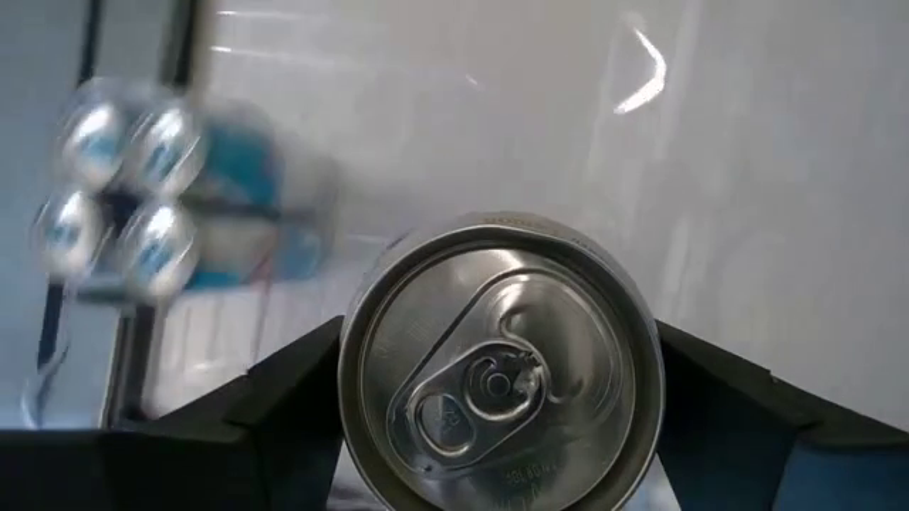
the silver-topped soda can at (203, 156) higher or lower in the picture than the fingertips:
Higher.
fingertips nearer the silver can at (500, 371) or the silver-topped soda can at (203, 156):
The silver can.
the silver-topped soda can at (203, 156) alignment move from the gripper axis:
Left by 5.9 in / up by 0.9 in.
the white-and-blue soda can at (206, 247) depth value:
10.2 in.
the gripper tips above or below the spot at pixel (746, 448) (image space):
Above.
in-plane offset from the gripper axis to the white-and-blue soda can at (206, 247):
Left by 6.0 in / down by 1.1 in.
